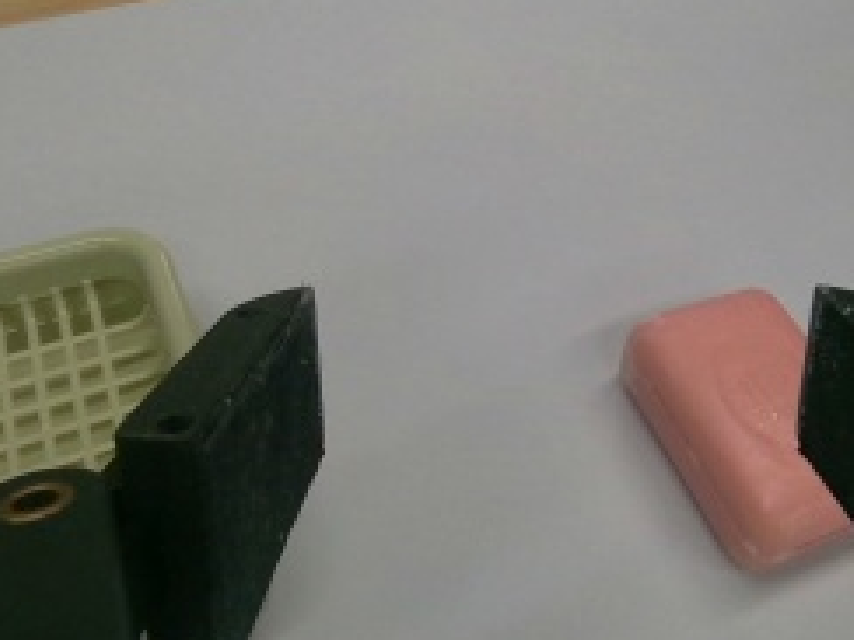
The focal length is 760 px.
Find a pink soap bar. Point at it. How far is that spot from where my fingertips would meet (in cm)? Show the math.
Where the fingertips would meet: pixel (548, 344), depth ≈ 11.4 cm
Pink soap bar: pixel (712, 361), depth ≈ 22.1 cm
Ahead = object depth - fingertip depth = 22.1 - 11.4 = 10.7 cm
Right of the fingertips ≈ 5.7 cm
Down from the fingertips ≈ 1.2 cm
Total distance = √(ahead² + right² + down²) = √(10.7² + 5.7² + 1.2²) = 12.2 cm
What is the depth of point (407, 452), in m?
0.224
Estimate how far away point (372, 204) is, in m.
0.290
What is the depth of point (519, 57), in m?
0.366
